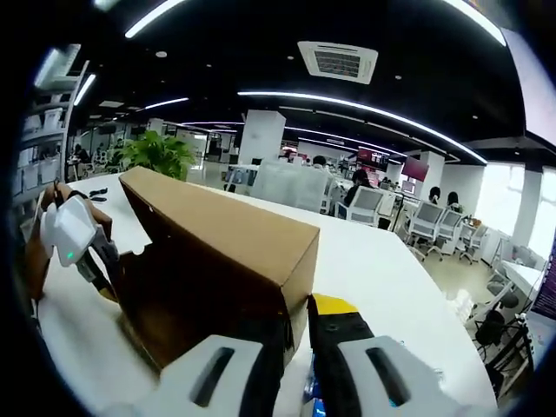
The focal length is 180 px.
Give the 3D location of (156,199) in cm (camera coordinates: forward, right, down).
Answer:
(11.7, -10.7, -1.1)

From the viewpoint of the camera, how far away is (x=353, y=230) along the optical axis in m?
0.84

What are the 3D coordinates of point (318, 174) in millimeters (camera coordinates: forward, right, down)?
(1105, 168, -237)

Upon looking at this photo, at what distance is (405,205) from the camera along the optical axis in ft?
9.94

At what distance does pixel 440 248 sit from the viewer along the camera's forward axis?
9.178 feet

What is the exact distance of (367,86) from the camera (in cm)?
240.1

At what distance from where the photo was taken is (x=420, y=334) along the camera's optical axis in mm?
254

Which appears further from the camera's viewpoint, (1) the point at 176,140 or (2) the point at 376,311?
(1) the point at 176,140

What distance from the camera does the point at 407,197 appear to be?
296.0 cm

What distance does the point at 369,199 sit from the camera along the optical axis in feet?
7.62

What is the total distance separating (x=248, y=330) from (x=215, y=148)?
19.446 ft

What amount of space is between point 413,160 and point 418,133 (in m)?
1.98

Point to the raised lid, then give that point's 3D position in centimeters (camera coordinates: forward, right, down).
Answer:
[217,251], at (7.8, -3.4, 1.8)

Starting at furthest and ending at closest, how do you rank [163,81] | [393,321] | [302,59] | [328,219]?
[163,81], [302,59], [328,219], [393,321]

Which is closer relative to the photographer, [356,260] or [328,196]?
[356,260]

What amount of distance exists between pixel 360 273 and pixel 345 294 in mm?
129

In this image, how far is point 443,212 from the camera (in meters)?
2.00

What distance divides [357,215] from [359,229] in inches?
64.40
